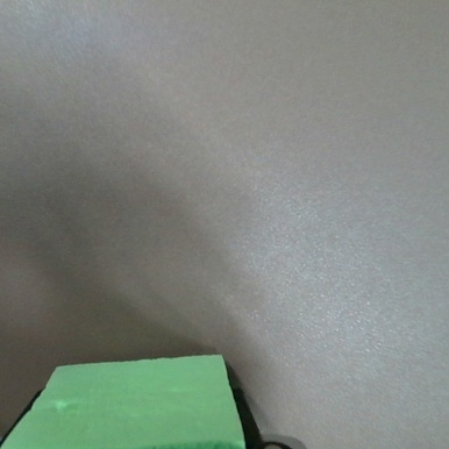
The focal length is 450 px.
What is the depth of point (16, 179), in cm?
16.7
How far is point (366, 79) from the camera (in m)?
0.160
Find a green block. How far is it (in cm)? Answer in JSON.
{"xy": [129, 439], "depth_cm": 11.1}
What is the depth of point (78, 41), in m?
0.164
